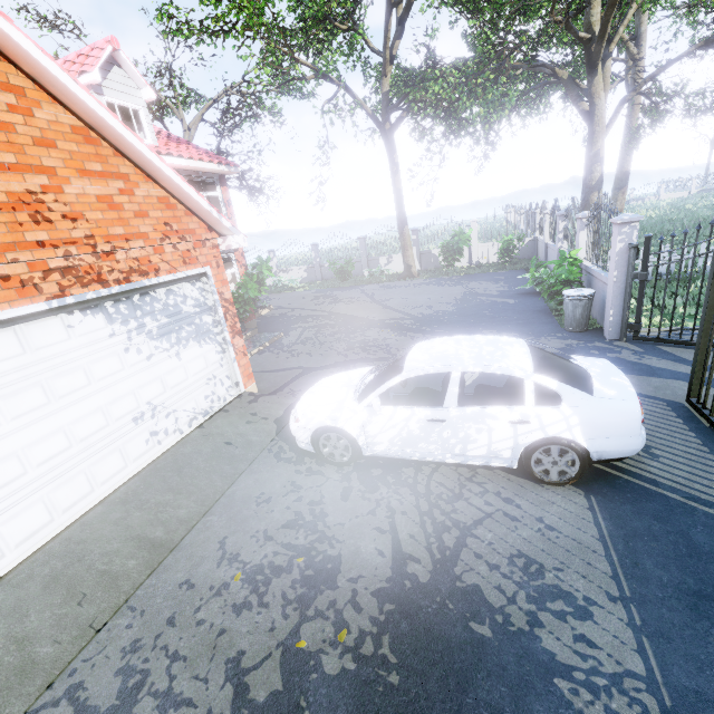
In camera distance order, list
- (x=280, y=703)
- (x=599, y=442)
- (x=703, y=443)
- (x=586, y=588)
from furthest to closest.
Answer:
1. (x=703, y=443)
2. (x=599, y=442)
3. (x=586, y=588)
4. (x=280, y=703)

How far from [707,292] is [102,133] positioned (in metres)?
8.25

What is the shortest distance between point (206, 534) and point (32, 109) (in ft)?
17.3

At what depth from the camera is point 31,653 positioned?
124 inches

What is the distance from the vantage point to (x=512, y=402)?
15.6 feet

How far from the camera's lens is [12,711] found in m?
2.81

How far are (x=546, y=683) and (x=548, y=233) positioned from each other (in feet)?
56.5

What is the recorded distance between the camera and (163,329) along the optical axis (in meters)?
5.74

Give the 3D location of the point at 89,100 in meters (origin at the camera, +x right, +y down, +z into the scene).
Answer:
(-3.25, -3.12, 4.35)

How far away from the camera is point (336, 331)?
11.9 m

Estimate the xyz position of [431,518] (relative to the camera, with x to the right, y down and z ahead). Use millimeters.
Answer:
(835, 1815, 4020)

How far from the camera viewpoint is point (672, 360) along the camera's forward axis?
261 inches

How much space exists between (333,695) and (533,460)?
2.99 meters

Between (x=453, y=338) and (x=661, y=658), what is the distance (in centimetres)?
367

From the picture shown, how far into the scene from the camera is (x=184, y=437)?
5.91 metres

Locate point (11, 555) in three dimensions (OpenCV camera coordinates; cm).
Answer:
(-374, 215, 387)

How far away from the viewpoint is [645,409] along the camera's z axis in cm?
532

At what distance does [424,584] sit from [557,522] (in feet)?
5.13

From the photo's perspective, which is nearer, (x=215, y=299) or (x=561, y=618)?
(x=561, y=618)

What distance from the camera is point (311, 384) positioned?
26.5 ft

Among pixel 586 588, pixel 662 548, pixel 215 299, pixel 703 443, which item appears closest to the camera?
pixel 586 588

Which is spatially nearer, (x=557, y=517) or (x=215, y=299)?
(x=557, y=517)
